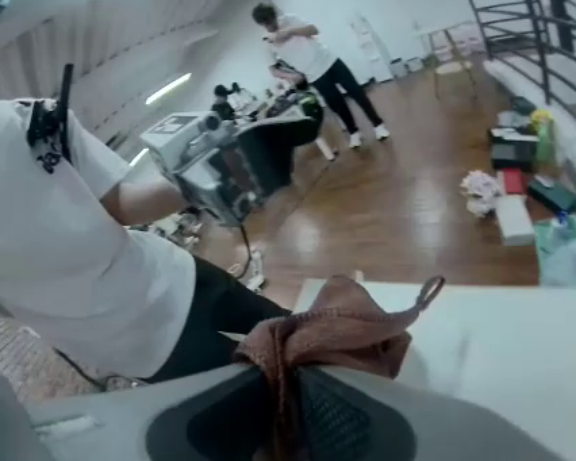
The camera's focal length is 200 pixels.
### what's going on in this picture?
a gripper holds a brown cloth over a white table while a person in a white t-shirt stands close by with a handheld device, and others are further back in a room with a wooden floor and assorted items on it.

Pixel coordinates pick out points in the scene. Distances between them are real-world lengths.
### What's the length of the vector from the spot at 218,158 to the spot at 202,161?
20 mm

### which one closer to camera, the cloth at 313,342 or the spot at 116,272?
the cloth at 313,342

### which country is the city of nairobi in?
kenya

### How far would I have to move to get from the spot at 225,307 to the cloth at 313,342 in a straight line?
474 mm

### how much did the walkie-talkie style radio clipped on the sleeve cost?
i can't tell its price from a photo.

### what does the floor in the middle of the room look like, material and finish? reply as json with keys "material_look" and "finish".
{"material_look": "brown wood", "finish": "shiny"}

